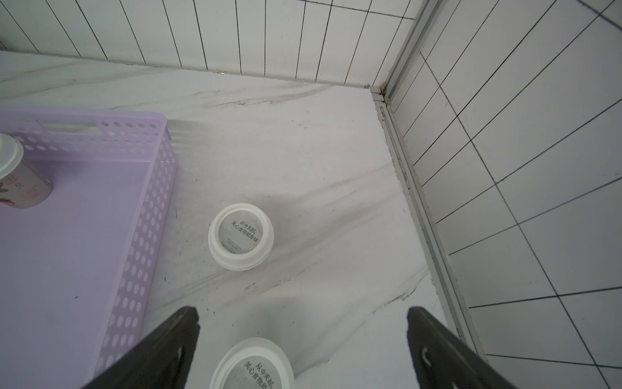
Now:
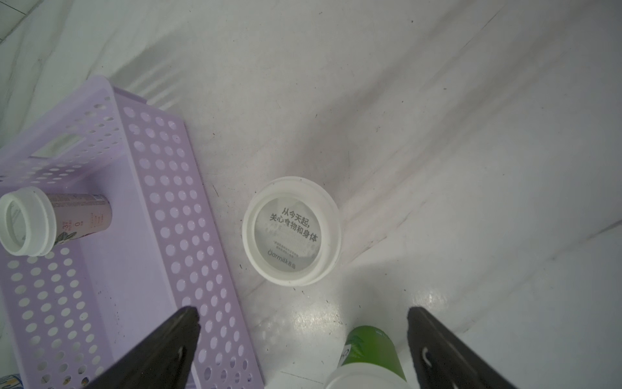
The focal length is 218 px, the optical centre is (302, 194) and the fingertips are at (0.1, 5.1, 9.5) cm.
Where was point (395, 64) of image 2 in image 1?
[314, 191]
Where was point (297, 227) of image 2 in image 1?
[246, 233]
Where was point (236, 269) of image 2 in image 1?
[159, 281]
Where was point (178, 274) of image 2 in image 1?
[130, 257]
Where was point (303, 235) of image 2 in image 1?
[249, 237]
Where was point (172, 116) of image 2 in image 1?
[175, 158]
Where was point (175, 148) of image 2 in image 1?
[168, 173]
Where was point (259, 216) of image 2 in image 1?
[225, 219]
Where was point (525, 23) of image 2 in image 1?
[367, 198]
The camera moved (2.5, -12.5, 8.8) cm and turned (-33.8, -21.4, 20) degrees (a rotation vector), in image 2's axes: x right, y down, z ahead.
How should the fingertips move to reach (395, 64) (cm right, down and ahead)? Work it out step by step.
Match in image 1: (314, 191)
Lens distortion: small, but non-square pixels can throw off triangulation
Estimated depth ≈ 18.6 cm
Right of the camera ≈ 8.0 cm
Down from the camera ≈ -10.4 cm
Offset = (right, down, depth) − fingertips = (8.0, -10.4, 18.6) − (0.1, 5.1, 9.5) = (7.9, -15.5, 9.1) cm
Is that point where the fingertips would close? no
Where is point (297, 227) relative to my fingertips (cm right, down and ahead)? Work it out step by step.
Match in image 1: (246, 233)
Lens distortion: small
With the camera's turn undone = (246, 233) rotated by (33.8, 21.4, -20) degrees = (322, 103)
Disparity in y = 103 − 227 = -124 px
Pixels from centre = 103 − 194 = -91 px
Depth = (focal length × move down − pixels from centre × move ahead) ÷ disparity = (218 × (-12.5) − (-91) × 8.8) ÷ (-124) = (-2725 − (-800.8)) ÷ (-124) = -1924.2 ÷ (-124) = 15.5 cm
Right of the camera ≈ -0.4 cm
Down from the camera ≈ 2.2 cm
Offset = (right, down, depth) − fingertips = (-0.4, 2.2, 15.5) − (0.1, 5.1, 9.5) = (-0.5, -2.9, 6.0) cm
Is that point where the fingertips would close? no
